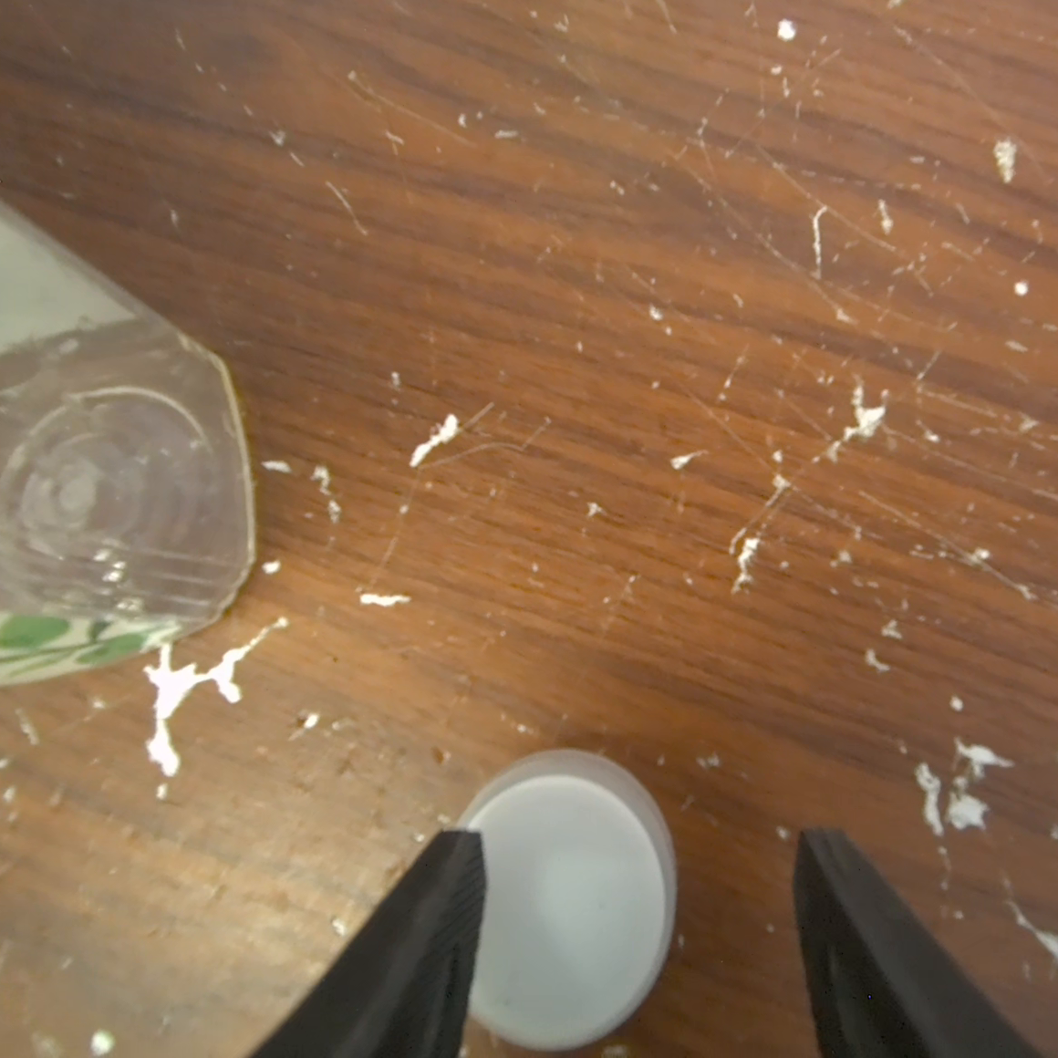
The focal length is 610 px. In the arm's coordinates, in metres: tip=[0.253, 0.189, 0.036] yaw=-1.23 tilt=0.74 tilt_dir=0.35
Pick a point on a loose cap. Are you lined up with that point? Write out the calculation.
Loose cap: pixel (569, 897)
Where the gripper would land if lowered straight down: (617, 863)
Error right in the picture ≈ -0.008 m
Error up in the picture ≈ -0.005 m
Picture right, in the arm's axes = (cos(yaw), sin(yaw)) = (cos(-1.23), sin(-1.23)) = (0.334, -0.942)
Picture up, in the arm's axes = (-sin(yaw), cos(yaw)) = (0.942, 0.334)
Move = error right × picture right + error up × picture up = -0.008 × (0.334, -0.942) + (-0.005) × (0.942, 0.334) = (-0.007, 0.006) m
Target = tip + move = (0.253, 0.189) + (-0.007, 0.006) = (0.246, 0.195) m
Distance to move = √((-0.007)² + 0.006²) = 0.009 m
Lined up (within 0.02 m)? 0.009 < 0.02, so yes
